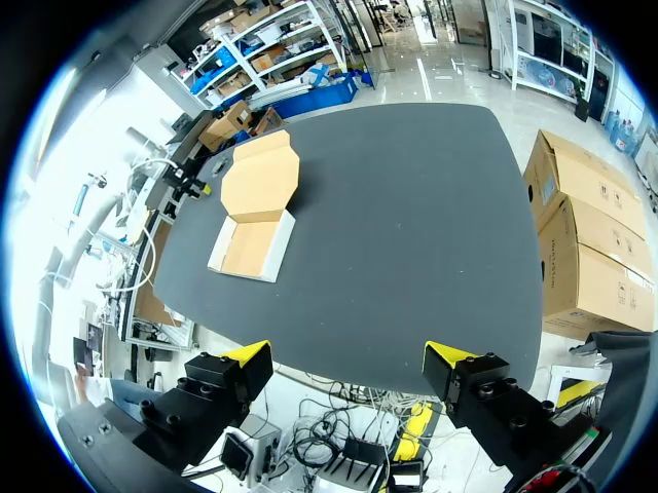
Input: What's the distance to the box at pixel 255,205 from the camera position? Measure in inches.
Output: around 17.5in
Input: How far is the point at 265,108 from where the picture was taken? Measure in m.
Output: around 1.996m
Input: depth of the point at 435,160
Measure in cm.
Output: around 38.7cm
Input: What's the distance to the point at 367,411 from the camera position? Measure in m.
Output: around 0.820m
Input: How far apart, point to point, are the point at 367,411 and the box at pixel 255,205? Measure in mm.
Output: around 939mm
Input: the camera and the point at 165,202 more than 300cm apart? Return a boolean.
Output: false
